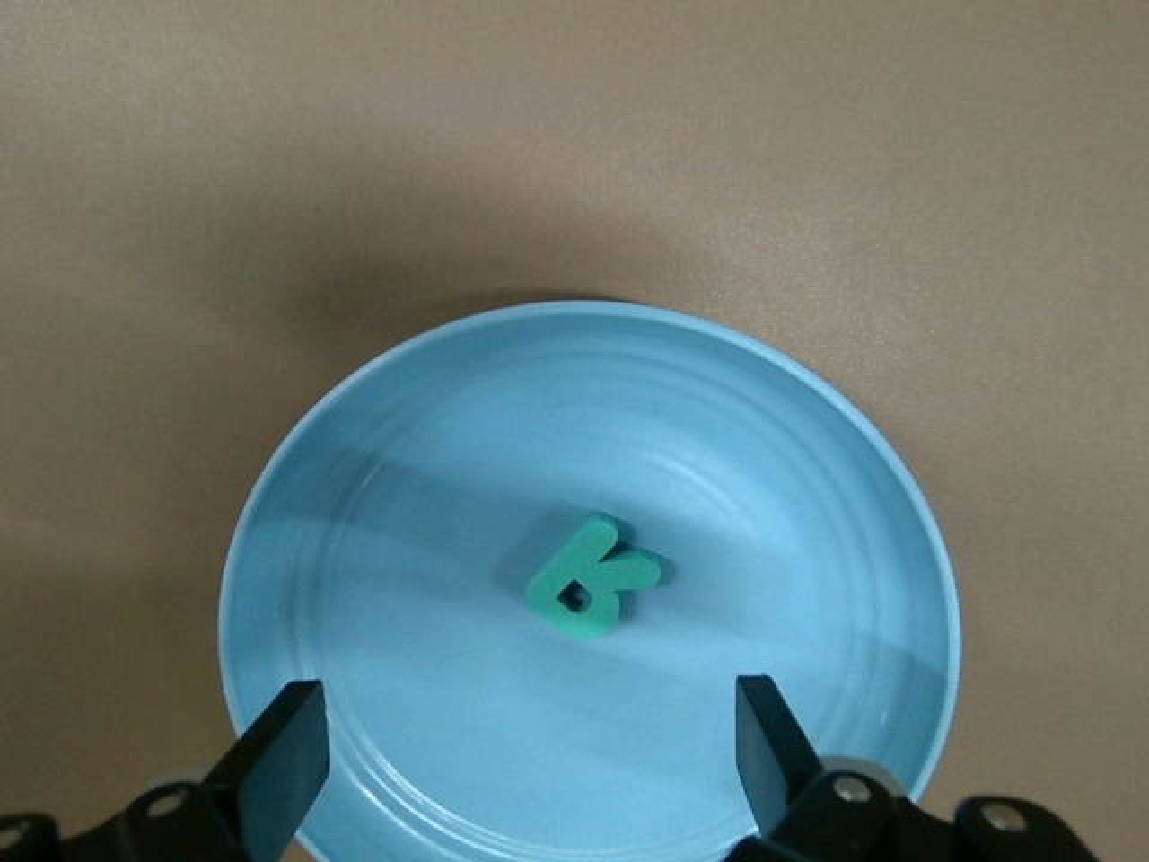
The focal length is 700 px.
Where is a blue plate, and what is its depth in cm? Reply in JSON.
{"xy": [496, 737], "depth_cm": 21.3}
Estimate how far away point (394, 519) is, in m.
0.198
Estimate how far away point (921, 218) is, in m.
0.181
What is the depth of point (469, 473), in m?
0.195
